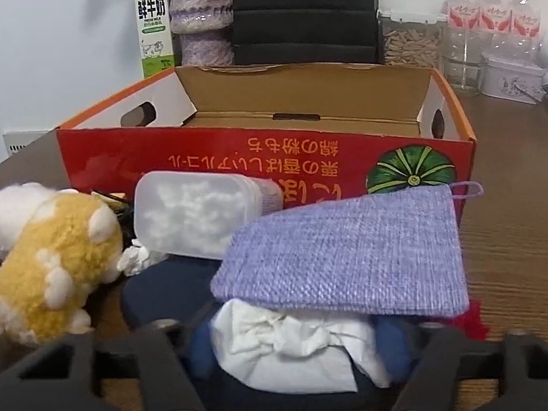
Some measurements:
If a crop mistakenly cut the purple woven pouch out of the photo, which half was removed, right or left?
Right
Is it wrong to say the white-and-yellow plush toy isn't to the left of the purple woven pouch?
Yes
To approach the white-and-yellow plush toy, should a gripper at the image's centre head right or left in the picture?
Left
